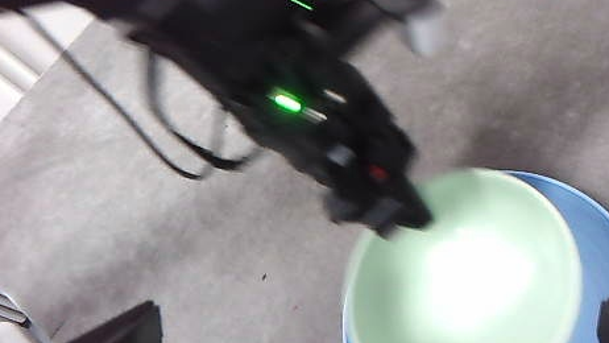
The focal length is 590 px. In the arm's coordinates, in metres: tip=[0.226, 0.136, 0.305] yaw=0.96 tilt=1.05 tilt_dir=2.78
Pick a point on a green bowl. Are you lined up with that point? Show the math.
Green bowl: pixel (464, 304)
Spot straight below the gripper: below the image
Gap right in the image ≈ -0.042 m
Gap up in the image ≈ 0.110 m
Image right, in the arm's axes = (cos(yaw), sin(yaw)) = (cos(0.96), sin(0.96)) = (0.574, 0.819)
Image up, in the arm's axes = (-sin(yaw), cos(yaw)) = (-0.819, 0.574)
Move = gap right × image right + gap up × image up = -0.042 × (0.574, 0.819) + 0.110 × (-0.819, 0.574) = (-0.114, 0.029) m
Goal = tip + move = (0.226, 0.136) + (-0.114, 0.029) = (0.112, 0.165) m
Length of the move = √((-0.114)² + 0.029²) = 0.118 m
Lined up (within 0.02 m)? 0.118 ≥ 0.02, so no
